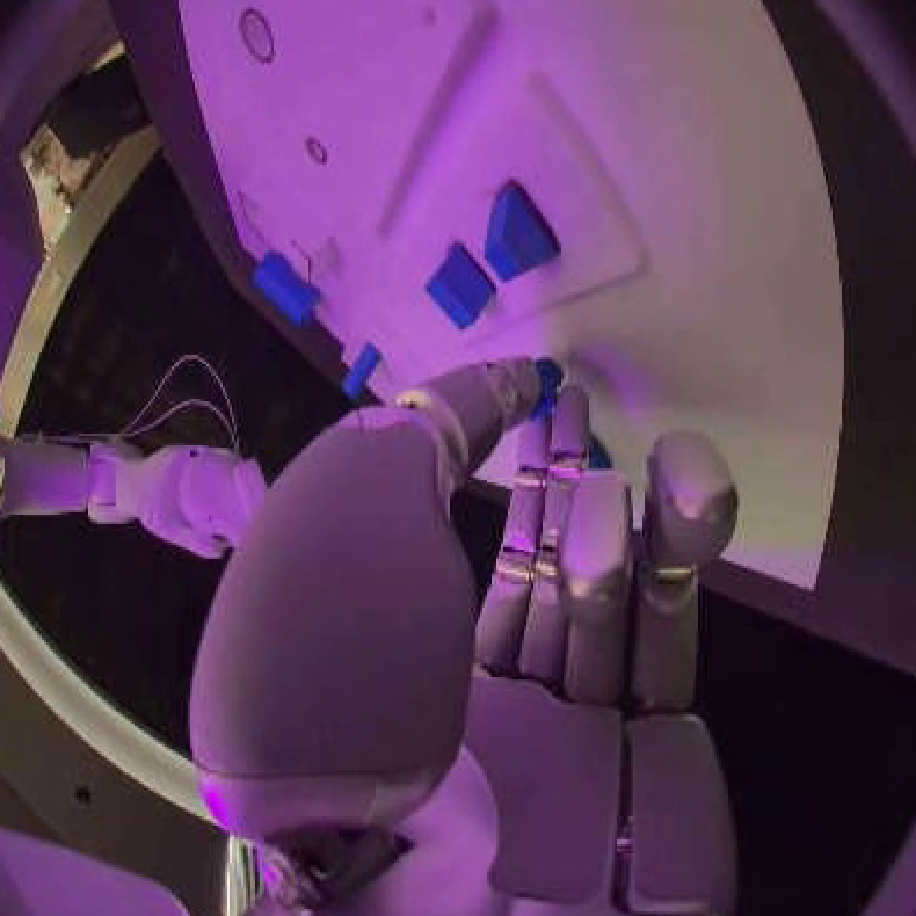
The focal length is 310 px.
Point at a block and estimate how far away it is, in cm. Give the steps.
Pixel: (518, 237)
Edge pixels: (492, 204), (535, 268)
Size in pixels = sqrt((535 - 492)**2 + (268 - 204)**2) = 77 px
Physical size ~ 2.0 cm
Depth = focal length * physical size / size in pixels = 310 * 2.0 / 77 = 8.1 cm
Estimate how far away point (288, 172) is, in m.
0.12
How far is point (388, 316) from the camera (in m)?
0.20
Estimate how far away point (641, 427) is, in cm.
12.9
